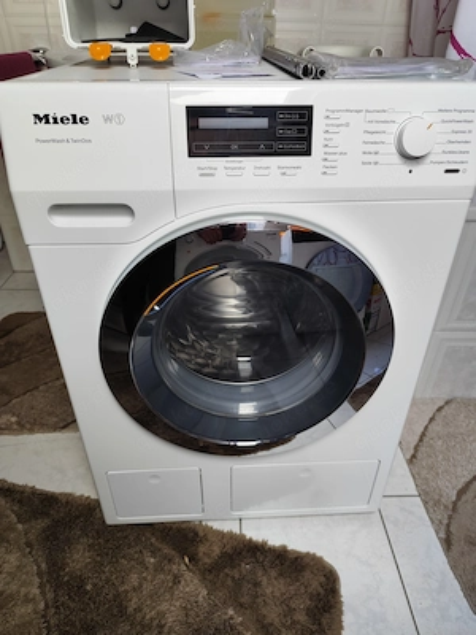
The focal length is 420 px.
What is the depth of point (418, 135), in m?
0.513
